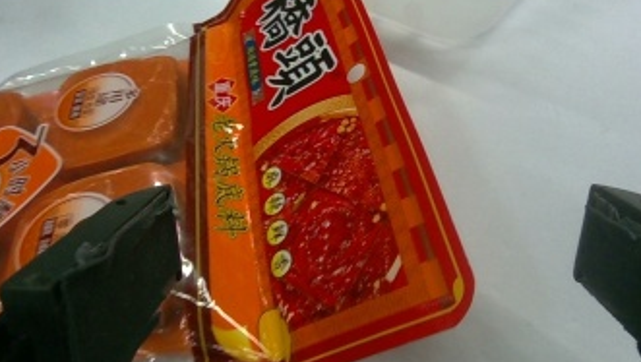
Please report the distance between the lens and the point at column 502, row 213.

About 14.9 centimetres

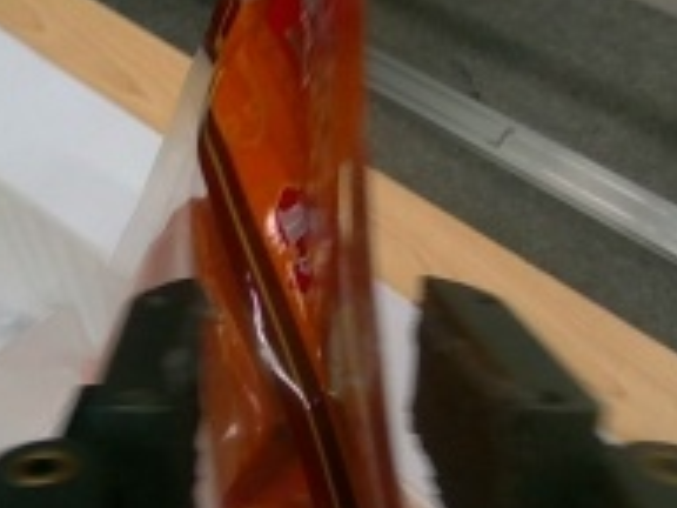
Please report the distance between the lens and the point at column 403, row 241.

About 38.1 centimetres

